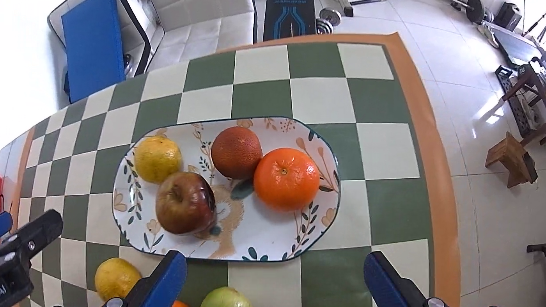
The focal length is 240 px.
Can you estimate how wide the bright orange at column 287, row 174 actually is?
I'd put it at 2.3 inches.
From the camera's point of view, is the bruised brown apple at column 185, row 199 or the plate at column 248, row 231 farther away?
It's the plate.
